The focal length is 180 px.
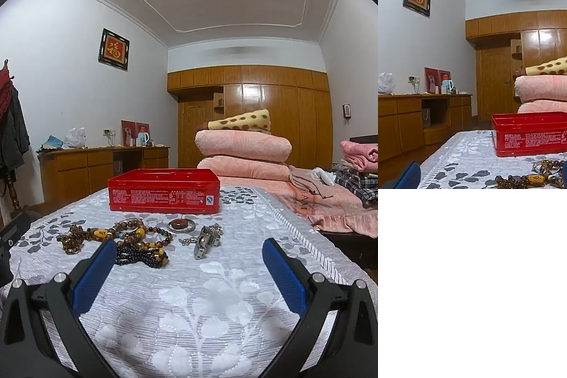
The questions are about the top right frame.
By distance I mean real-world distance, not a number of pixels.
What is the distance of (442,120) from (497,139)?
2278mm

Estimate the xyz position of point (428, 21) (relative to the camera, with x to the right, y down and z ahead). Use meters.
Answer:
(-0.793, -1.284, 2.873)

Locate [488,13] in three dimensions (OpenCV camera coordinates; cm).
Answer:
(33.4, -194.9, 391.6)

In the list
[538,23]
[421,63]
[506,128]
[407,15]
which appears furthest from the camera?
[538,23]

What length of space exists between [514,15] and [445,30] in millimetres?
1566

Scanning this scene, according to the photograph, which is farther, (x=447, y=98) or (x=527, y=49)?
(x=527, y=49)

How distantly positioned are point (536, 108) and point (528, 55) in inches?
104.16

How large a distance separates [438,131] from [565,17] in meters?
3.390

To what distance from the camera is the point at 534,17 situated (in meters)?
3.457

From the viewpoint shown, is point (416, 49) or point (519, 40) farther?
point (519, 40)

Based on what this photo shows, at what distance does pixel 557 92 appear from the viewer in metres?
1.088

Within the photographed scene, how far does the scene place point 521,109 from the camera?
121.7 cm

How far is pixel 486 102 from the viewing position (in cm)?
438.7

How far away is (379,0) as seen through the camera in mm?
1870

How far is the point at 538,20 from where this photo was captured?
3419 millimetres

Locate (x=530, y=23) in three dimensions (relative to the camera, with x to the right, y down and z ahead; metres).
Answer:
(1.215, -1.592, 3.499)

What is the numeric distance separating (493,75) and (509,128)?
4049 millimetres

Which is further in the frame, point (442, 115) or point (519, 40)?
point (519, 40)

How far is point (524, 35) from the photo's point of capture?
11.654ft

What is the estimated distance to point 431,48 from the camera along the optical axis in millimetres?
2971

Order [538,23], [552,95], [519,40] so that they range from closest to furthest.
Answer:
[552,95] → [538,23] → [519,40]

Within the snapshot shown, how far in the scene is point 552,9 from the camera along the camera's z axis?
130.19 inches

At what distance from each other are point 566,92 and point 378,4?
7.732ft
